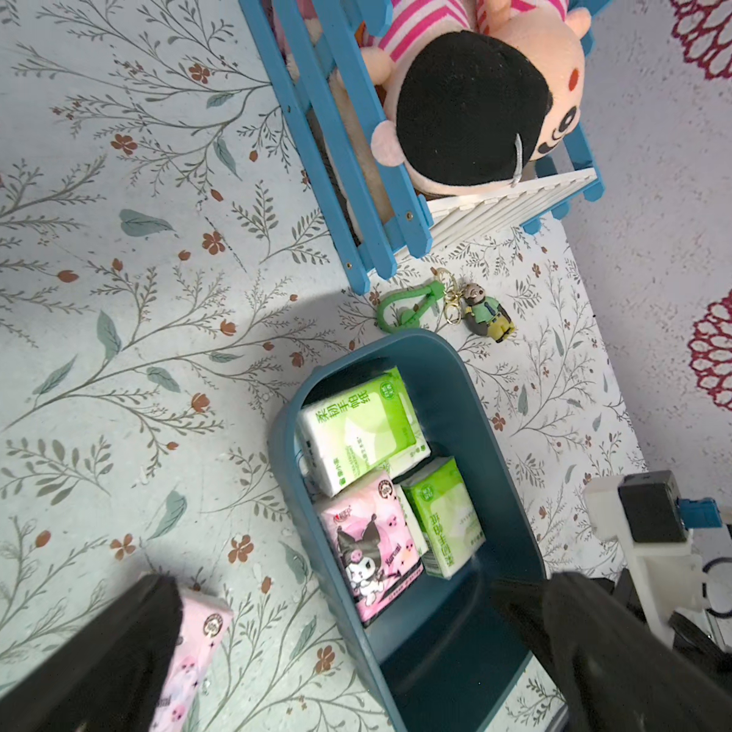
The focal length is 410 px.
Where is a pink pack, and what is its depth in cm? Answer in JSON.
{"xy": [363, 520], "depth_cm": 26.0}
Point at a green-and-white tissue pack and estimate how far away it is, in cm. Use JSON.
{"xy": [359, 430], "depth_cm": 27.1}
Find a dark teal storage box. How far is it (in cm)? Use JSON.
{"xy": [440, 657], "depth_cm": 31.9}
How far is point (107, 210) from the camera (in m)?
0.273
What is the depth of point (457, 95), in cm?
27.0
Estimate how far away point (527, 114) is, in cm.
27.4
